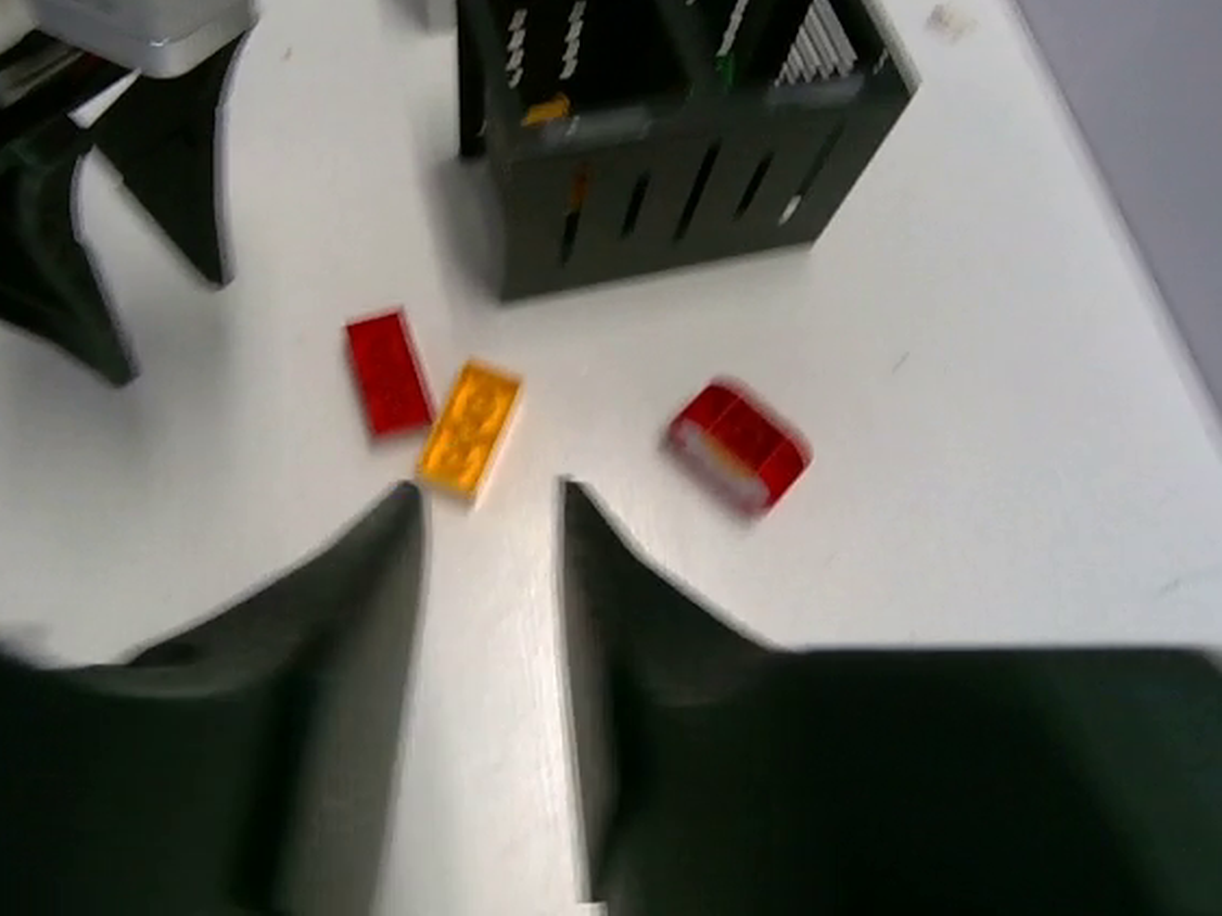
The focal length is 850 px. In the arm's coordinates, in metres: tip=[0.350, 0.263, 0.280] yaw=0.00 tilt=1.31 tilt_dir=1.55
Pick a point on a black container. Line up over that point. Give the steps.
Black container: at (673, 107)
Going straight down, the gripper lands at: (468, 678)
Gap right in the image ≈ 0.078 m
Gap up in the image ≈ 0.220 m
Image right, in the arm's axes = (cos(yaw), sin(yaw)) = (cos(0.00), sin(0.00)) = (1.000, 0.000)
Image up, in the arm's axes = (-sin(yaw), cos(yaw)) = (0.000, 1.000)
Move = gap right × image right + gap up × image up = 0.078 × (1.000, 0.000) + 0.220 × (0.000, 1.000) = (0.078, 0.220) m
Target = tip + move = (0.350, 0.263) + (0.078, 0.220) = (0.428, 0.483) m
Distance to move = √(0.078² + 0.220²) = 0.233 m
Lined up before moving (within 0.02 m)? 0.233 ≥ 0.02, so no
